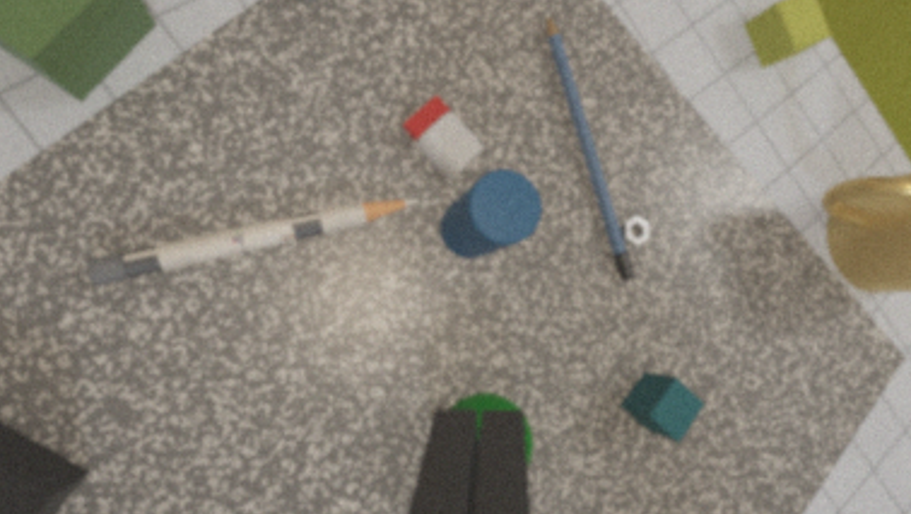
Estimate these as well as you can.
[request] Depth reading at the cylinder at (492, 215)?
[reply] 22.9 cm.
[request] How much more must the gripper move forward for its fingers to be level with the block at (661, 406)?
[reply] 11.1 cm.
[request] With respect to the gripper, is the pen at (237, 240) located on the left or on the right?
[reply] Left.
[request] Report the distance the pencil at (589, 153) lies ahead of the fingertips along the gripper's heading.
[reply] 19.3 cm.
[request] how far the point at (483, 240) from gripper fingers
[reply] 10.6 cm.
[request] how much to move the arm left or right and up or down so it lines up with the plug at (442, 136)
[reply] 2.8 cm to the left, then 1.7 cm up.
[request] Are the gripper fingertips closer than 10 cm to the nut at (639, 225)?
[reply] No.
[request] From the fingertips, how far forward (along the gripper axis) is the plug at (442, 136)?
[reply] 16.8 cm.
